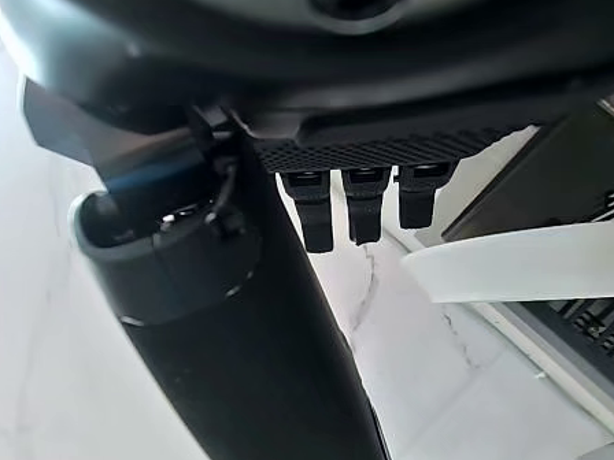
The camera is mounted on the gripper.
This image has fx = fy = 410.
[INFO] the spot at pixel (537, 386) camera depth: 50 centimeters.
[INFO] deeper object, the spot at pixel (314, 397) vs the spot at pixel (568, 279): The spot at pixel (568, 279).
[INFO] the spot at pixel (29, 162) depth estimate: 64 centimeters.
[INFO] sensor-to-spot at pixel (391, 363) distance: 53 centimeters.
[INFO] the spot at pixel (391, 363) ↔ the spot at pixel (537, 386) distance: 18 centimeters.
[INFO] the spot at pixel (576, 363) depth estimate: 37 centimeters.
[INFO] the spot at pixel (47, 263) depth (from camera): 60 centimeters.
